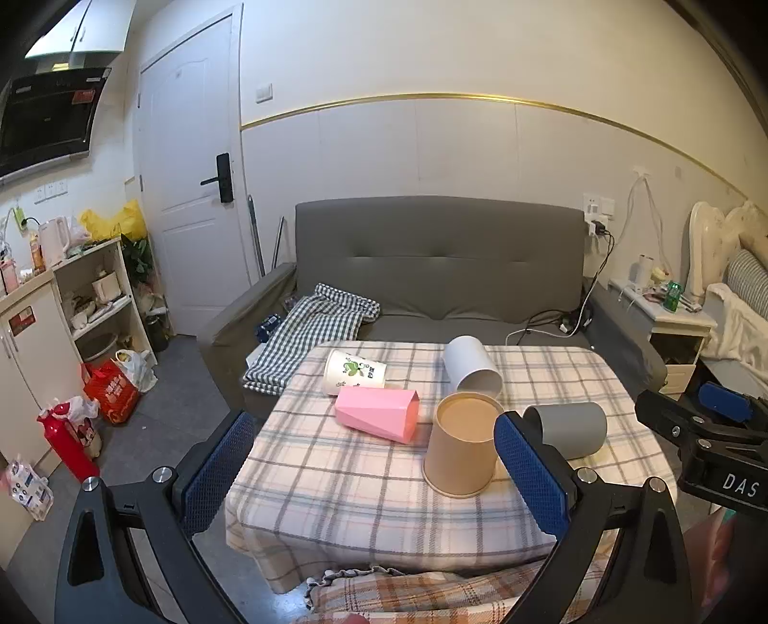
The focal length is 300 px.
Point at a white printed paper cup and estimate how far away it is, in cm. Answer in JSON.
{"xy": [345, 369], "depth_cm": 39.9}
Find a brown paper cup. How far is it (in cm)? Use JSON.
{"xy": [460, 460], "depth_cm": 24.9}
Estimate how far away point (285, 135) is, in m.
1.037
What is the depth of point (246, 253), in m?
1.342
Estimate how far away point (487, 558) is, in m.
0.203
